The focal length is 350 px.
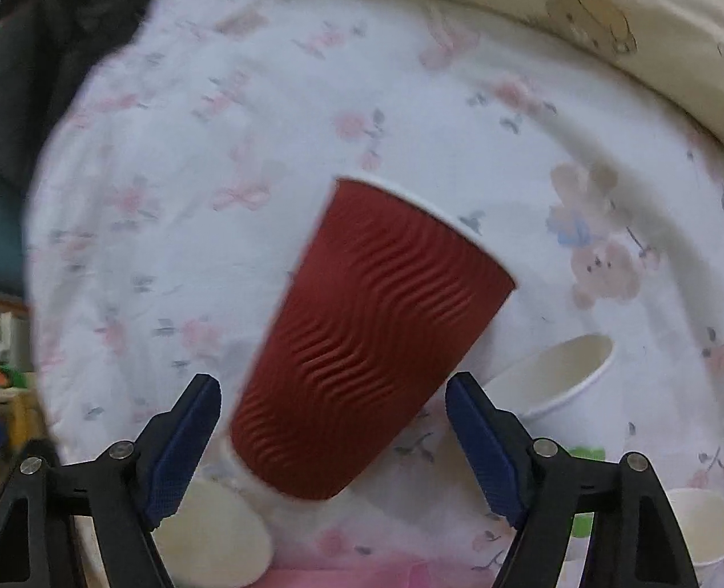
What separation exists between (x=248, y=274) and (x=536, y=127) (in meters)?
0.188

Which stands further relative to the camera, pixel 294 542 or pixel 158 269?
pixel 158 269

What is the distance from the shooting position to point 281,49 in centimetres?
22.0

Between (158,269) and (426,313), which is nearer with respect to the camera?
(426,313)

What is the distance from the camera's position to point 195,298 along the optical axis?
0.203 meters

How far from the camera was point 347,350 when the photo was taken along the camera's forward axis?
10.8cm

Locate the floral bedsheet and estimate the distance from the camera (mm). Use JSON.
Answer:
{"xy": [244, 134], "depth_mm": 213}

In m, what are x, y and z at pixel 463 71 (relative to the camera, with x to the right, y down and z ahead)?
(0.067, -0.139, 0.183)

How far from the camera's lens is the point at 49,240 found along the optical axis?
0.800 feet

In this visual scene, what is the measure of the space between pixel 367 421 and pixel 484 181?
13.5cm

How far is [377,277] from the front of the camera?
0.105 m

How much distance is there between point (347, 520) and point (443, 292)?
0.453ft

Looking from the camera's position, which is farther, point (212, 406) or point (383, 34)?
point (383, 34)

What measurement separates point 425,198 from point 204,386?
14.1 centimetres

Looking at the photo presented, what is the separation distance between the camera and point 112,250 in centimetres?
22.9

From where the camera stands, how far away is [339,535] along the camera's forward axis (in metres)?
0.159

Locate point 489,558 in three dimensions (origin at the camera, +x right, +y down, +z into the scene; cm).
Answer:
(7.0, 13.8, 13.7)

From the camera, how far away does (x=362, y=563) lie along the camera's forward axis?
15.3cm

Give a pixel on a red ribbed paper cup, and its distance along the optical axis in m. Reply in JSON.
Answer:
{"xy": [366, 345], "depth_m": 0.107}
